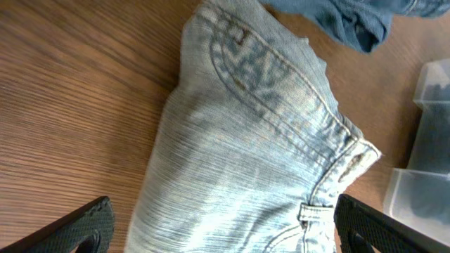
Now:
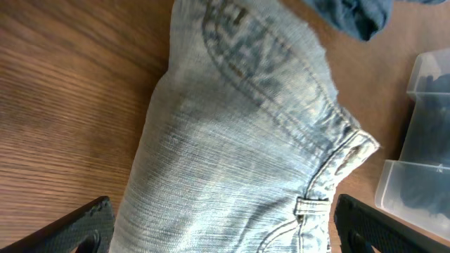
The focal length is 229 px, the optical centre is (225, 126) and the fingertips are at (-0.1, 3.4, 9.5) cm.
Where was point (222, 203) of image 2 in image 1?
[228, 207]
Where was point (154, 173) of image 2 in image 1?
[166, 177]
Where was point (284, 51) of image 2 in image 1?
[284, 67]
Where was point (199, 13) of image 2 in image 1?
[207, 35]
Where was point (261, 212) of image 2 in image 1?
[266, 217]
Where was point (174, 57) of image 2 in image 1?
[185, 74]
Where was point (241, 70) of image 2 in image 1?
[244, 85]
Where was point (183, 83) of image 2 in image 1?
[192, 96]
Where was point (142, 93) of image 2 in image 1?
[156, 105]
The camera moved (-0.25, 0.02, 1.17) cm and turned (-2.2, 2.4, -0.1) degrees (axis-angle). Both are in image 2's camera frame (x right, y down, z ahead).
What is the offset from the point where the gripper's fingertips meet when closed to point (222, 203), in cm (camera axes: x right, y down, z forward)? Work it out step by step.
Same point in image 1: (228, 207)
Lens distortion: small
With the camera's turn undone = (228, 207) rotated by (2.2, -2.4, 0.1) degrees = (218, 197)
Parallax in y = 197 - 203 = -6 px, too small to triangulate
Estimated depth ≈ 12.7 cm
Right of the camera = (x - centre x) · depth / focal length = (222 - 225) · 12.7 / 229 = -0.2 cm
Down from the camera = (y - centre y) · depth / focal length = (203 - 126) · 12.7 / 229 = 4.3 cm
Offset = (right, down, depth) - fingertips = (-0.2, 4.3, 12.7) - (-0.1, 3.4, 9.5) = (-0.1, 0.9, 3.2) cm
Between the fingers? no
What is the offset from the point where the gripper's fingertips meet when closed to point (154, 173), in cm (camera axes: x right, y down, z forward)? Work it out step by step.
Same point in image 1: (166, 177)
Lens distortion: small
With the camera's turn undone = (166, 177) rotated by (2.2, -2.4, 0.1) degrees = (156, 168)
Parallax in y = 168 - 173 = -5 px, too small to triangulate
Estimated depth ≈ 10.5 cm
Right of the camera = (x - centre x) · depth / focal length = (154 - 225) · 10.5 / 229 = -3.3 cm
Down from the camera = (y - centre y) · depth / focal length = (173 - 126) · 10.5 / 229 = 2.2 cm
Offset = (right, down, depth) - fingertips = (-3.3, 2.2, 10.5) - (-0.1, 3.4, 9.5) = (-3.2, -1.2, 1.0) cm
Between the fingers? maybe
